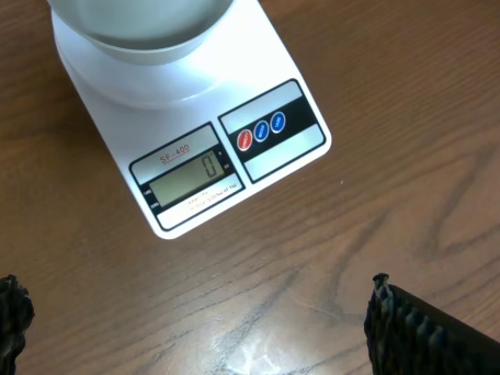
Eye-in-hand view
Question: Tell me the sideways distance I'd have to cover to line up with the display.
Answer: 1 millimeter to the right

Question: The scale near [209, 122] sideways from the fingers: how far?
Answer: 6 millimeters to the right

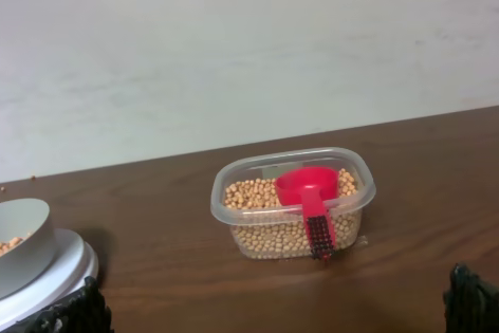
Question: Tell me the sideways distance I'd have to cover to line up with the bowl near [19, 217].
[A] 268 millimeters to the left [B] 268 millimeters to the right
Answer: [A]

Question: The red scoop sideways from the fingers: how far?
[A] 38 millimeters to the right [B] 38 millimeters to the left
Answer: [A]

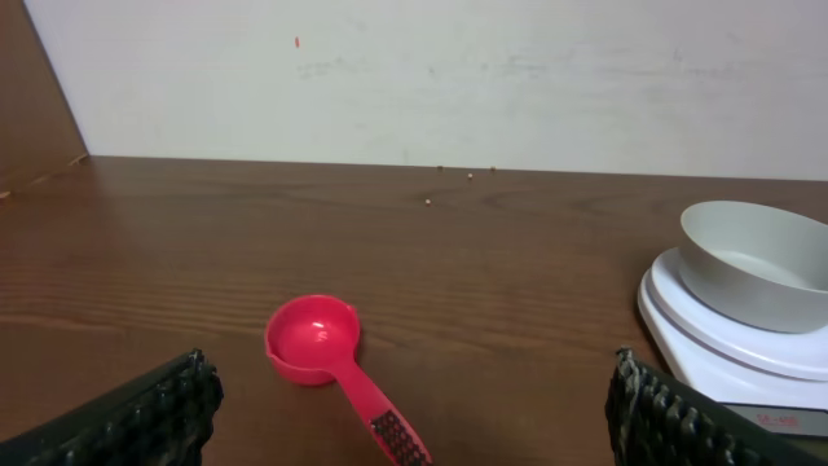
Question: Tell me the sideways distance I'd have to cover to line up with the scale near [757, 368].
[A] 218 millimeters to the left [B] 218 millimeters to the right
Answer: [B]

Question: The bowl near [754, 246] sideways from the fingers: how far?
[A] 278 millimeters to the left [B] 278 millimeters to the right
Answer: [B]

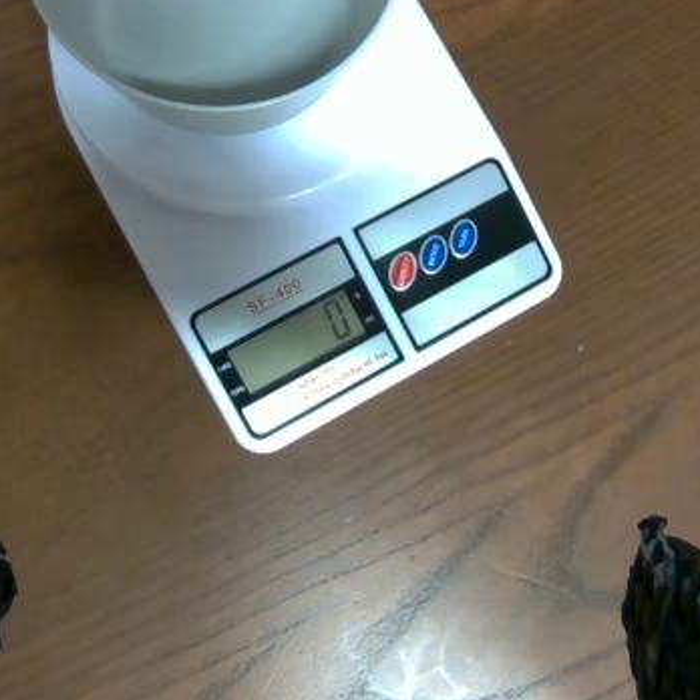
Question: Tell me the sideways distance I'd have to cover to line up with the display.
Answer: 1 millimeter to the right

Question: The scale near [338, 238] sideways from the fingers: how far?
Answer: 6 millimeters to the right

